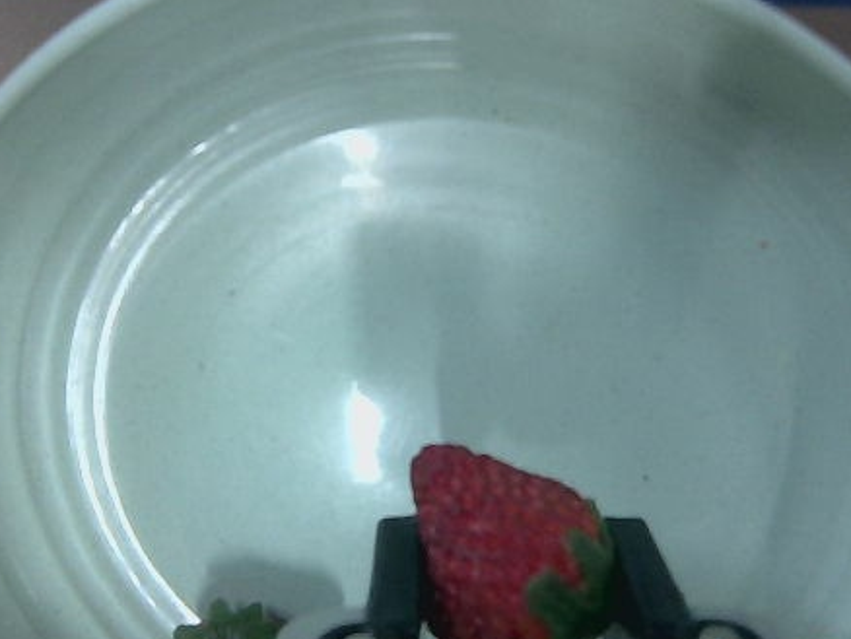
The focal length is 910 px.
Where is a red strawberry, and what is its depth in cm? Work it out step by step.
Pixel: (519, 550)
Endpoints: (428, 566), (610, 546)
Size in the image = sqrt((610 - 428)^2 + (566 - 546)^2) = 183 px
Actual size: about 2.8 cm
Depth = focal length * actual size / size in the image = 910 * 2.8 / 183 = 13.9 cm
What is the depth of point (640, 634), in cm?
12.1
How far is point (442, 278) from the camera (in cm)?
16.4
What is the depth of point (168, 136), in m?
0.15
